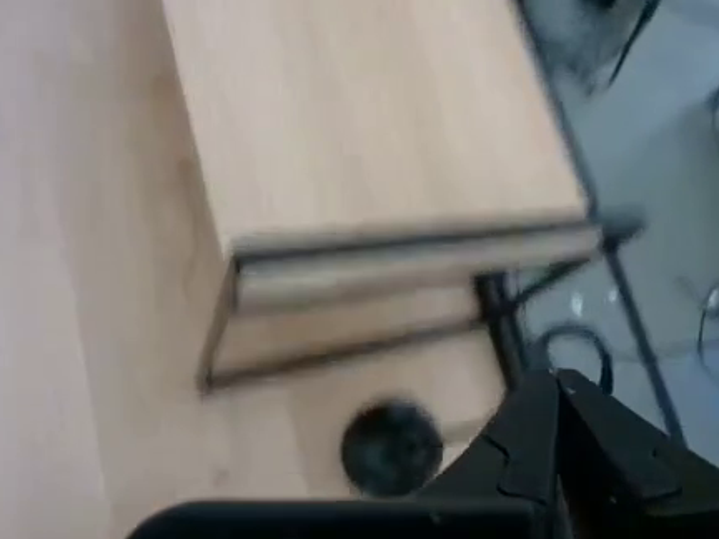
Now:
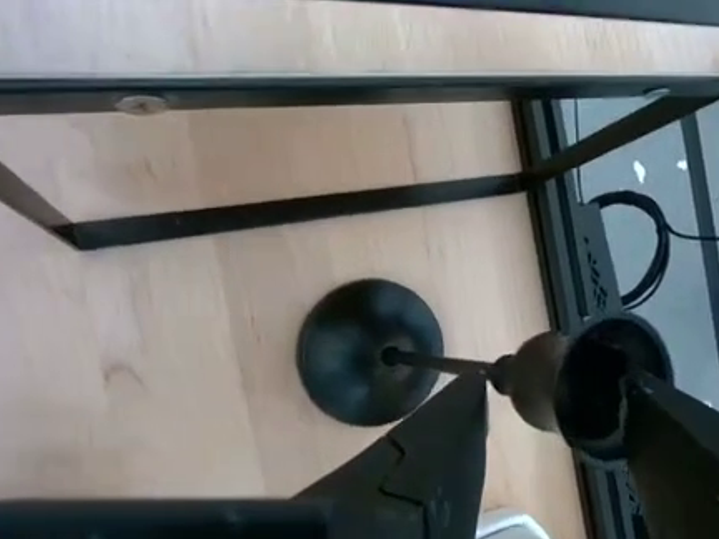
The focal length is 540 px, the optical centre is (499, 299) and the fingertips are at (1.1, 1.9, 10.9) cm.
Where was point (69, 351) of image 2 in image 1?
[193, 464]
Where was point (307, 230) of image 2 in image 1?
[343, 371]
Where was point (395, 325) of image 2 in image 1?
[406, 432]
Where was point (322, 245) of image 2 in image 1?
[353, 380]
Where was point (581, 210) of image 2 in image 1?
[532, 349]
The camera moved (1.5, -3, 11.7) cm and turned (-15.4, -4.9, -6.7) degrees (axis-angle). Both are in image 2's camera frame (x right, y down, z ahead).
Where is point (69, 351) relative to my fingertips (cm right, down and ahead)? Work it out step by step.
Match in image 1: (193, 464)
Lens distortion: small
Corrected for the turn = (193, 464) rotated by (15.4, 4.9, 6.7) degrees = (253, 280)
Disparity in x = 253 − 69 = 184 px
Pixels from centre = 253 − 499 = -246 px
Depth = (focal length × move right − pixels from centre × move ahead) / disparity = (540 × 1.5 − (-246) × 11.7) / 184 = (810 − (-2878.2)) / 184 = 3688.2 / 184 = 20.0 cm
Right of the camera ≈ -16.2 cm
Down from the camera ≈ 2.0 cm
Offset = (right, down, depth) − fingertips = (-16.2, 2.0, 20.0) − (1.1, 1.9, 10.9) = (-17.3, 0.1, 9.1) cm
If I closed now, would that point be between the fingertips? no
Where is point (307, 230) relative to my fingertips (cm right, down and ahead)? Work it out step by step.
Match in image 1: (343, 371)
Lens distortion: small
Corrected for the turn = (343, 371) rotated by (15.4, 4.9, 6.7) degrees = (393, 209)
Disparity in x = 393 − 307 = 86 px
Pixels from centre = 393 − 499 = -106 px
Depth = (focal length × move right − pixels from centre × move ahead) / disparity = (540 × 1.5 − (-106) × 11.7) / 86 = (810 − (-1240.2)) / 86 = 2050.2 / 86 = 23.8 cm
Right of the camera = (x − centre x) × depth / focal length = (307 − 499) × 23.8 / 540 = -8.5 cm
Down from the camera = (y − centre y) × depth / focal length = (230 − 299) × 23.8 / 540 = -3.0 cm
Offset = (right, down, depth) − fingertips = (-8.5, -3.0, 23.8) − (1.1, 1.9, 10.9) = (-9.6, -4.9, 12.9) cm
If I closed now, would that point be between the fingertips? no
